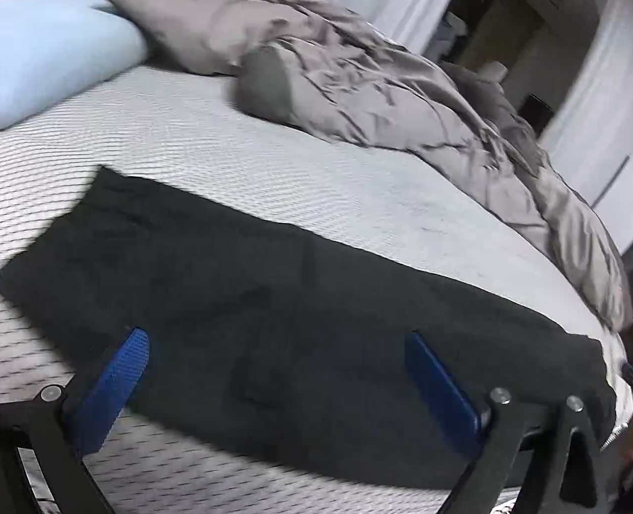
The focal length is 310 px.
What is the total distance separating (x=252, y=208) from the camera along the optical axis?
347mm

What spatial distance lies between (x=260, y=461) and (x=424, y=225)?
45.8 cm

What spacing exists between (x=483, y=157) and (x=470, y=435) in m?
0.861

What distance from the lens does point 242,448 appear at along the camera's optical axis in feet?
0.537

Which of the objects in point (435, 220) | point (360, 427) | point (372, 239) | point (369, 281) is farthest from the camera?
point (435, 220)

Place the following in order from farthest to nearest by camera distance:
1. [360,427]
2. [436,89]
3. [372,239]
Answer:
[436,89], [372,239], [360,427]

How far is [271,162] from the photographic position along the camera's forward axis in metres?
0.438

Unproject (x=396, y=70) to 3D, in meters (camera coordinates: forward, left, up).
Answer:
(0.754, -0.248, 0.530)

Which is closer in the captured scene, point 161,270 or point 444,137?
point 161,270

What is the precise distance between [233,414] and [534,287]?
27.38 inches

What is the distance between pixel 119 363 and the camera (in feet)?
0.266

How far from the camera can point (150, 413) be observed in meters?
0.151

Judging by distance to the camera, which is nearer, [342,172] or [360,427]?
[360,427]

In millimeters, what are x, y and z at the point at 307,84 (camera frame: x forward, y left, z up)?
(581, 10, 363)

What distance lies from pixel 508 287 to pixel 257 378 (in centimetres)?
51.2

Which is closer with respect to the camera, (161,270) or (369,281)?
(161,270)

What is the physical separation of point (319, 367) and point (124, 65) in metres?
0.621

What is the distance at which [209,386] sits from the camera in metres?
0.182

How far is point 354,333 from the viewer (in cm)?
26.1

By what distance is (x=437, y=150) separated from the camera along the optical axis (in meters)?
0.731

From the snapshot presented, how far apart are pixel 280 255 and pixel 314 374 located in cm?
11.6

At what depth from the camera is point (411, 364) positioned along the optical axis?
11.3 cm

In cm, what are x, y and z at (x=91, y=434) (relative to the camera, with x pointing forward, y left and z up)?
(5.7, 5.9, -5.0)
